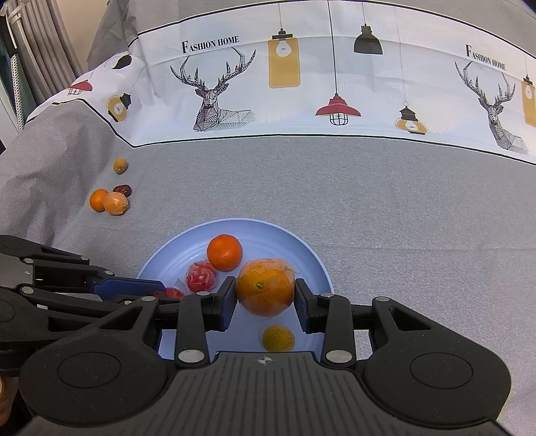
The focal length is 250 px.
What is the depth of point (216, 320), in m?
0.096
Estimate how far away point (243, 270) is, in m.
0.142
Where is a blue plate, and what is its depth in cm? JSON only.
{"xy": [263, 239], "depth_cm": 26.1}
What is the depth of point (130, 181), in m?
0.388
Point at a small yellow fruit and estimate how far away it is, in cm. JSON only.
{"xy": [278, 338], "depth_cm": 19.0}
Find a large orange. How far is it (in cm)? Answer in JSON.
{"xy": [224, 250], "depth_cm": 24.4}
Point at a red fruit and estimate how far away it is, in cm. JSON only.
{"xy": [201, 274], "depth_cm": 22.9}
